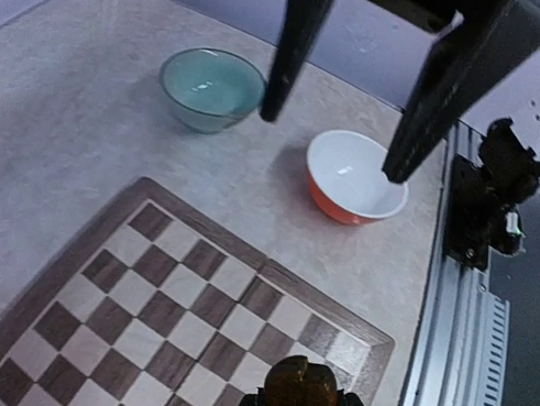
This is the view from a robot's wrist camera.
Query: From where this photo was taken, how far away is pixel x=119, y=138?
Result: roughly 0.410 m
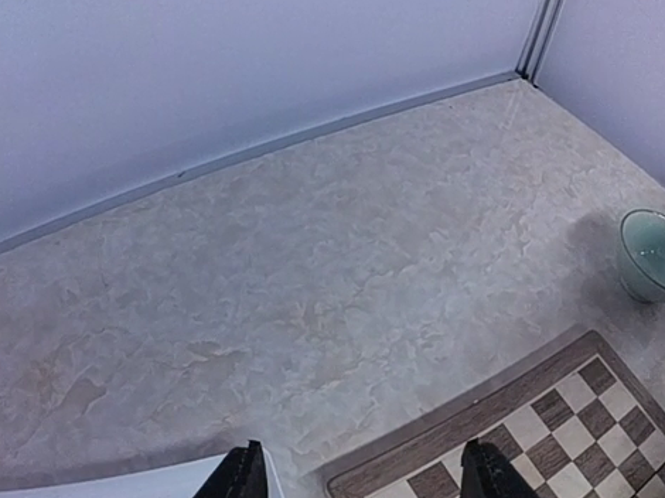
Query: From where this photo was taken, how far away is pixel x=654, y=493?
Result: roughly 0.318 m
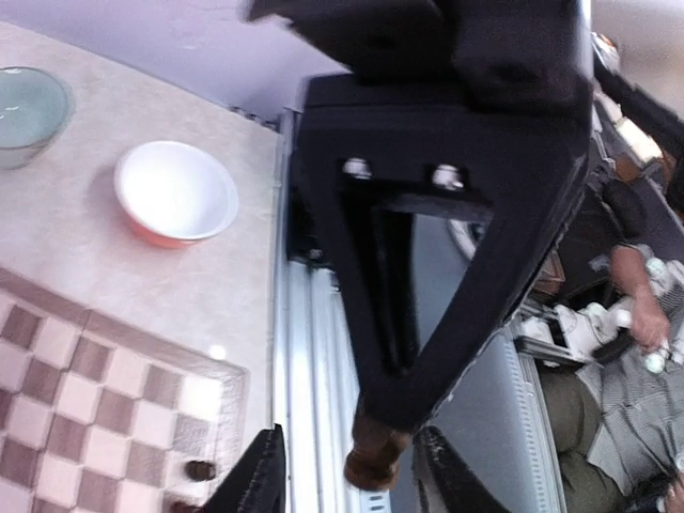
Query: From where this photo was taken, how far away is pixel x=475, y=492?
Result: roughly 0.060 m
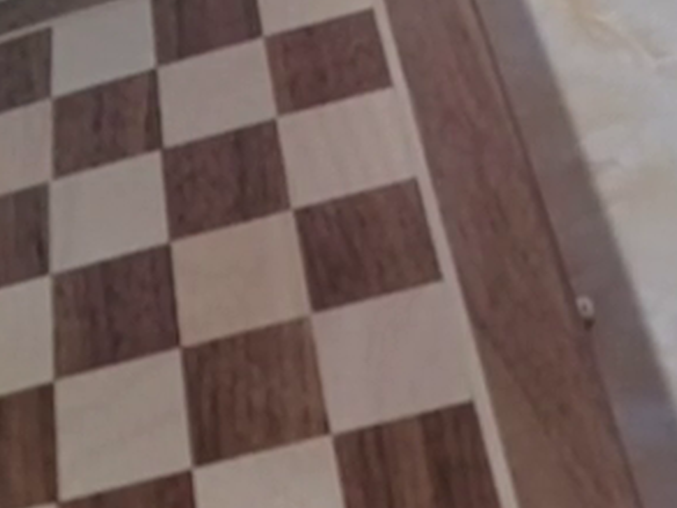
Query: From where this photo was taken, how far away is pixel x=657, y=103?
Result: roughly 0.303 m
